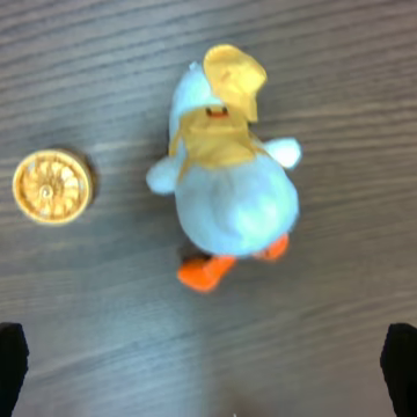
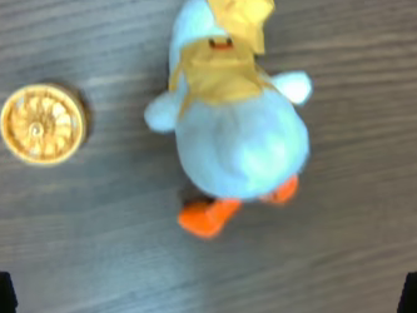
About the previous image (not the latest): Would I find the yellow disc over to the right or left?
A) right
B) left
B) left
